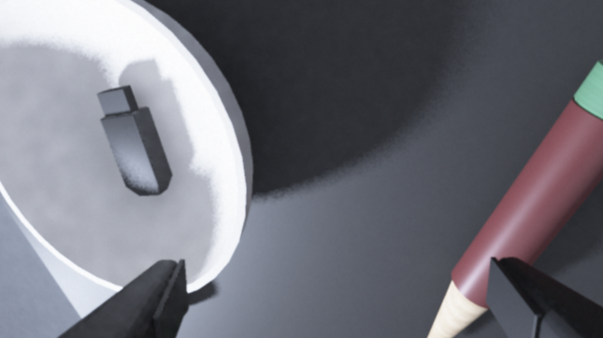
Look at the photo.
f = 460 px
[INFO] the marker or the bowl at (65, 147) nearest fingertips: the marker
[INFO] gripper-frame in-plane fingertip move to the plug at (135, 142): 80 millimetres to the left, then 17 millimetres up
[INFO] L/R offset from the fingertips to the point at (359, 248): 15 millimetres to the right
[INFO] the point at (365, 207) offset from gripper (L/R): 16 millimetres to the right
